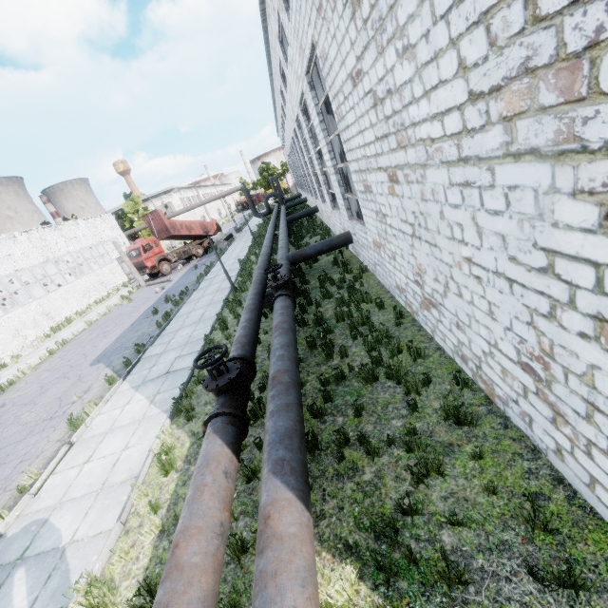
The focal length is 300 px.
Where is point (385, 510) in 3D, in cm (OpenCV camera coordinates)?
(106, 270, 397)

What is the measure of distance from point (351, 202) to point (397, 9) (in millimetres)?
9153

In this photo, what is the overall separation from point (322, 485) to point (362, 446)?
833 millimetres

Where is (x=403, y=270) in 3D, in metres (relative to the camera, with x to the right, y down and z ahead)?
(2.33, -0.79, 7.14)

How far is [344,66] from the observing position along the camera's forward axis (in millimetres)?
6016

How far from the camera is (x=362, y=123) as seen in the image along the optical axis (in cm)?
619

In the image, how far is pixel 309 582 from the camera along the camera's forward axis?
2609mm

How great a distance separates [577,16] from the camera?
5.72 ft

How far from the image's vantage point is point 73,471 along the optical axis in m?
7.11

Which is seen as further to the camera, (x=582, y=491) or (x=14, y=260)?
(x=14, y=260)

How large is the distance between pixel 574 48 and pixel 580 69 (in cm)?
13

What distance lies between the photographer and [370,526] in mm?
3859

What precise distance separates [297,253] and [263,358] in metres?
5.97

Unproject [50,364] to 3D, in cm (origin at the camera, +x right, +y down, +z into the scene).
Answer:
(-1344, 320, 1614)

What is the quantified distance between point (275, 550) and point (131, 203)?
161 ft

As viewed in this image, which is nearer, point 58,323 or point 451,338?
point 451,338

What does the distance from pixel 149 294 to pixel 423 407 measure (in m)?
23.5

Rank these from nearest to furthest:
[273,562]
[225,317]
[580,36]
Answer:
[580,36] < [273,562] < [225,317]

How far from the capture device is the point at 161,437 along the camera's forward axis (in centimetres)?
694

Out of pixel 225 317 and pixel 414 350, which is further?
pixel 225 317

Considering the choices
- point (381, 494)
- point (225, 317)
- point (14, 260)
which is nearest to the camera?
point (381, 494)

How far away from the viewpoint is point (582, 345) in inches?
102

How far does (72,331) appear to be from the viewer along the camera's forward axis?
866 inches
